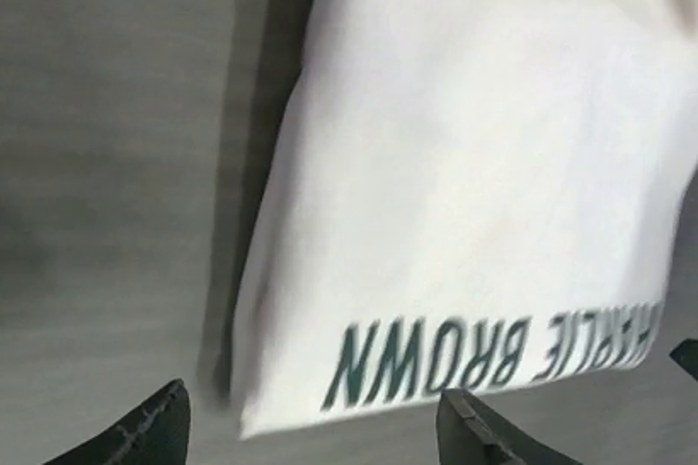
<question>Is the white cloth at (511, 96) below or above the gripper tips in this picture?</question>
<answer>above</answer>
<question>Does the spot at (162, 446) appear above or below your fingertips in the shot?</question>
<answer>below</answer>
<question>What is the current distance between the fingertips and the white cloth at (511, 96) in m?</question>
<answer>0.118</answer>
